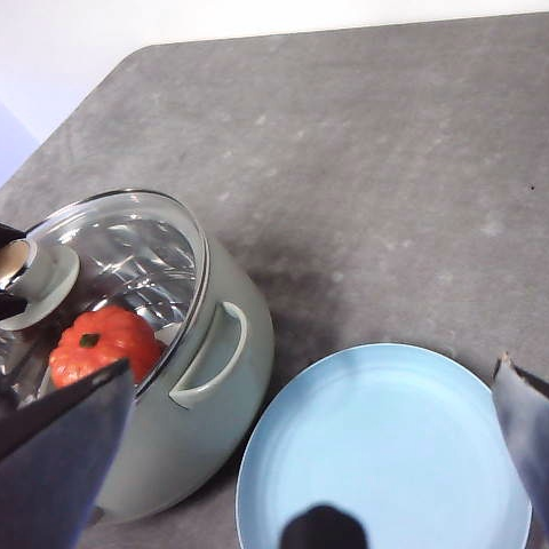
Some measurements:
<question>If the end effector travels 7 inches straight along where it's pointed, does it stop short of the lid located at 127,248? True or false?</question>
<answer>true</answer>
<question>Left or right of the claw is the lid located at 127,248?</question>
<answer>left</answer>
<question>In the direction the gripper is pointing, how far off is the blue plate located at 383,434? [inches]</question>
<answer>approx. 7.9 inches</answer>
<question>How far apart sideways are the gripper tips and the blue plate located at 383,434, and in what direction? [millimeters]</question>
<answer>right by 51 millimeters</answer>
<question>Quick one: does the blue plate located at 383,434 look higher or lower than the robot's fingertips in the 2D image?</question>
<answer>lower</answer>
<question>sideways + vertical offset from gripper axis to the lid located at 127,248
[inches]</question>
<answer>left by 6.7 inches; down by 3.0 inches</answer>
